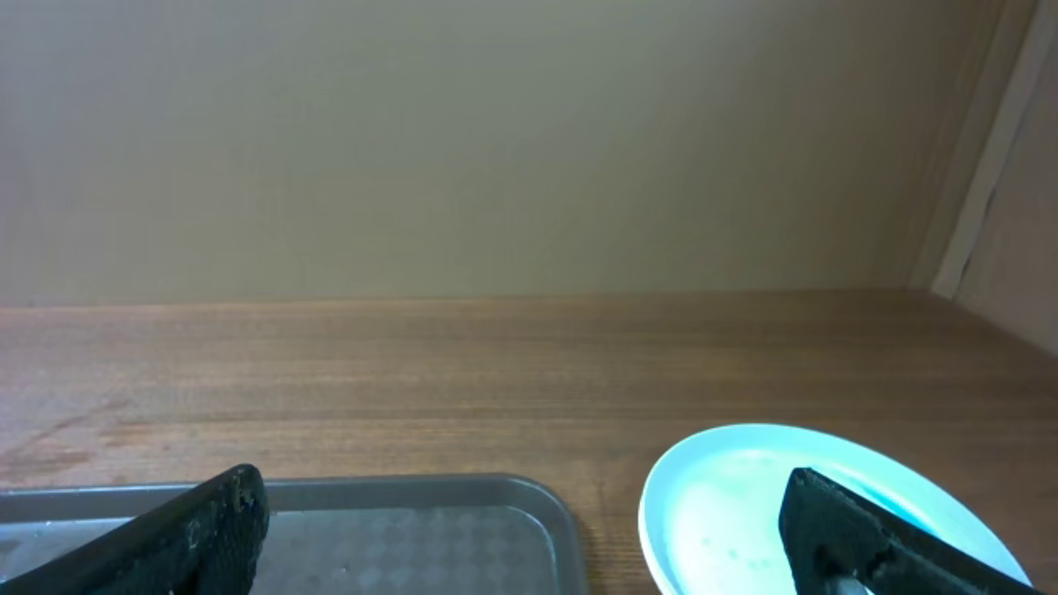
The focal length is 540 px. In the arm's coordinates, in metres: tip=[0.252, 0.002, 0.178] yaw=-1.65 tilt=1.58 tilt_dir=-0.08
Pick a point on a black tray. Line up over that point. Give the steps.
Black tray: pixel (435, 534)
Going straight down, the gripper lands: below the image
Gap right in the image ~ -0.052 m
Gap up in the image ~ 0.159 m
Image right, in the arm's axes = (cos(yaw), sin(yaw)) = (cos(-1.65), sin(-1.65)) = (-0.079, -0.997)
Image up, in the arm's axes = (-sin(yaw), cos(yaw)) = (0.997, -0.079)
Move = gap right * image right + gap up * image up = -0.052 * (-0.079, -0.997) + 0.159 * (0.997, -0.079) = (0.163, 0.039) m
Target = tip + move = (0.252, 0.002) + (0.163, 0.039) = (0.415, 0.041) m
Length of the move = sqrt(0.163**2 + 0.039**2) = 0.168 m
Lined up before moving (within 0.02 m)? 0.168 >= 0.02, so no
